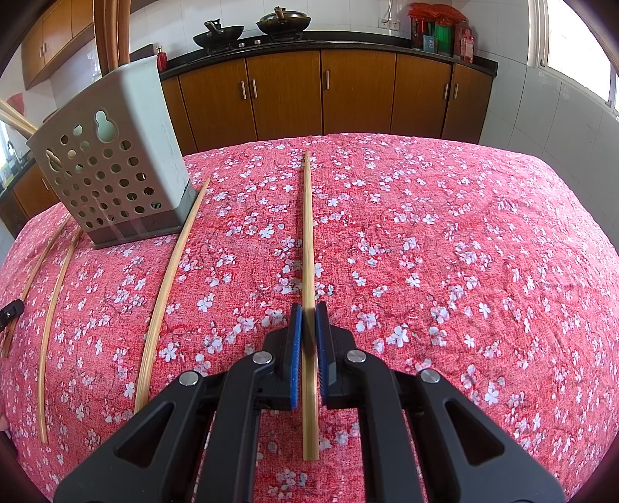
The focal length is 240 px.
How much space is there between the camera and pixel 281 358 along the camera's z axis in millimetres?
75

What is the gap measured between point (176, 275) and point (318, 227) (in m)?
0.11

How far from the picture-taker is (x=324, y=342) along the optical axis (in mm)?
80

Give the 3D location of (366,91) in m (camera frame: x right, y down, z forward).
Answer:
(0.315, -0.874, 1.065)

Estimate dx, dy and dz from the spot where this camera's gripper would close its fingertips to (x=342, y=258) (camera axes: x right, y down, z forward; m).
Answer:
(0.021, -0.032, 0.025)

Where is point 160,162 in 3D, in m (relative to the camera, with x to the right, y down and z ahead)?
(-0.107, -0.064, 0.139)

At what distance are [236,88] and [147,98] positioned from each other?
118.5 centimetres

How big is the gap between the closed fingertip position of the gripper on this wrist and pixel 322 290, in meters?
0.02

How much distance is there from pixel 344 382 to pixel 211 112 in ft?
4.56

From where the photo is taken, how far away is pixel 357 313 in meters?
0.13

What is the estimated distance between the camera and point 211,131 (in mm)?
1156

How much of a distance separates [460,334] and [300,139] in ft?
0.90

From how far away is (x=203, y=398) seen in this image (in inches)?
2.19

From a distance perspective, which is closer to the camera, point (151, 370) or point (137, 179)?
point (151, 370)

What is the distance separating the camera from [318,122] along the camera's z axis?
1202 mm

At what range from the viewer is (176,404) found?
1.87 inches

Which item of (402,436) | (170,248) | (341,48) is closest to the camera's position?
(402,436)

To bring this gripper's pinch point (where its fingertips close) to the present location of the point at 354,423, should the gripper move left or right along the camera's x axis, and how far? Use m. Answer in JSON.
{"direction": "right", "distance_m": 0.020}

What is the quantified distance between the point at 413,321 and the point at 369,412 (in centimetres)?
8.5

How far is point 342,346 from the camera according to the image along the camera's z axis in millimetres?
81

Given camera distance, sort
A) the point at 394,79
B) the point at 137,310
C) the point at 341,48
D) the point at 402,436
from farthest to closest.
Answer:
the point at 394,79
the point at 341,48
the point at 137,310
the point at 402,436

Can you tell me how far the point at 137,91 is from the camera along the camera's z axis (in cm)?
9.5

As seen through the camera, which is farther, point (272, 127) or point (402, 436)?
point (272, 127)

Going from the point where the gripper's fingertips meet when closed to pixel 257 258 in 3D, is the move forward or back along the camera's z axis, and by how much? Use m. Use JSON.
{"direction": "forward", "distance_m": 0.028}

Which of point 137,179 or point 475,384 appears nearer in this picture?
point 475,384

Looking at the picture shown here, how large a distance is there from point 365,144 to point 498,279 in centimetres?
21.1

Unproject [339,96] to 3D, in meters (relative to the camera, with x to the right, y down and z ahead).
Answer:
(0.164, -0.833, 1.089)
